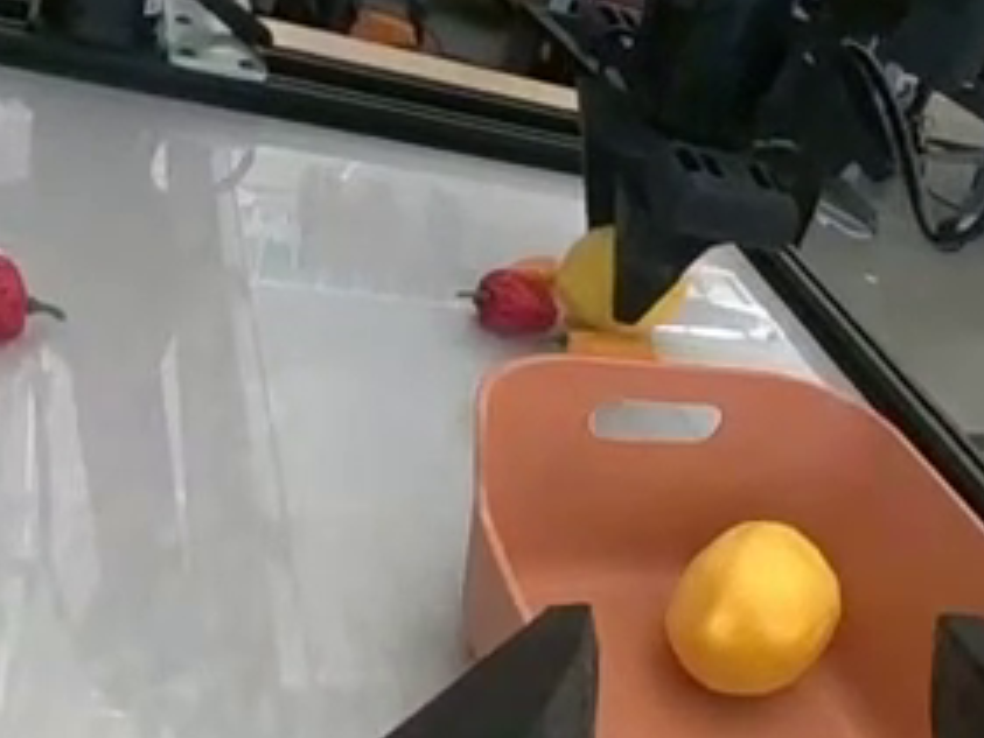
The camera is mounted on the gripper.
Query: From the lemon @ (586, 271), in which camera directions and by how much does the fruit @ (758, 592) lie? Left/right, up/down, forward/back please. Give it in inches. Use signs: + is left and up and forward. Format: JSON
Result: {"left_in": -2.4, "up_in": -4.9, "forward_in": -7.0}
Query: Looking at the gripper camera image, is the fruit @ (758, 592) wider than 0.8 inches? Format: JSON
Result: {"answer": true}
